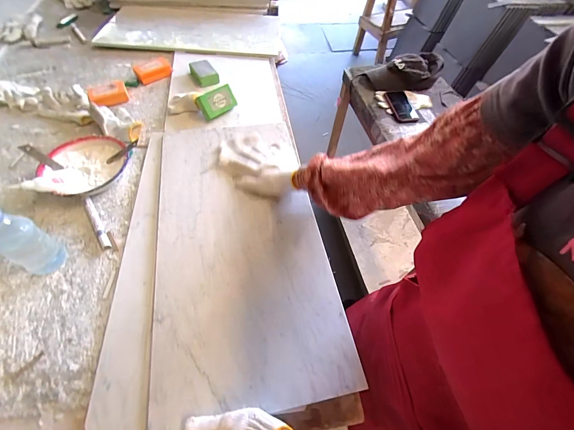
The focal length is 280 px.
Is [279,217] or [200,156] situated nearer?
[279,217]

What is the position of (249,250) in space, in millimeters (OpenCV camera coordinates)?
(-69, 65, 526)

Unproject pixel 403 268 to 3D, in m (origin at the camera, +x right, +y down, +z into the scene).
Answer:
(0.508, 0.234, 1.228)

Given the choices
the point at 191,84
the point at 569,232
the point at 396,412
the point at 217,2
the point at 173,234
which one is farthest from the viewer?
the point at 217,2

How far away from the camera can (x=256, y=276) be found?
1.623 ft

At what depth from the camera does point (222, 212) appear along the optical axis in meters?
0.574

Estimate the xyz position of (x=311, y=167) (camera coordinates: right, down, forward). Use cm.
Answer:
(4.4, -8.4, 49.4)

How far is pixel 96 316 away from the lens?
1.522ft

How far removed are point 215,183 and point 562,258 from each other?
0.554m

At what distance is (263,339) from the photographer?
441 millimetres

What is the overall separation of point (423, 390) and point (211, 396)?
28.1 cm

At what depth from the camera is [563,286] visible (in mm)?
170

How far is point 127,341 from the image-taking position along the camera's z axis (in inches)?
17.13

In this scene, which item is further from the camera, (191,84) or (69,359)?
(191,84)

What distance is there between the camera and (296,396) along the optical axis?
400mm

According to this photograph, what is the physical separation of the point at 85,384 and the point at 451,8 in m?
2.493

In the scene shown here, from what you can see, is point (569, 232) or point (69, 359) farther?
point (69, 359)

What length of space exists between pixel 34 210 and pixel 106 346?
35.5 centimetres

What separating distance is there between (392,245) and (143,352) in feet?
3.664

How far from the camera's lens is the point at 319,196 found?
51.3 cm

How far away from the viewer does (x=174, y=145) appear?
0.678 metres

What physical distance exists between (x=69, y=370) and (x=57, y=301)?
0.122 m

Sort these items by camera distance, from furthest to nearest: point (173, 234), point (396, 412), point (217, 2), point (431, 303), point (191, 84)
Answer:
point (217, 2)
point (191, 84)
point (173, 234)
point (396, 412)
point (431, 303)
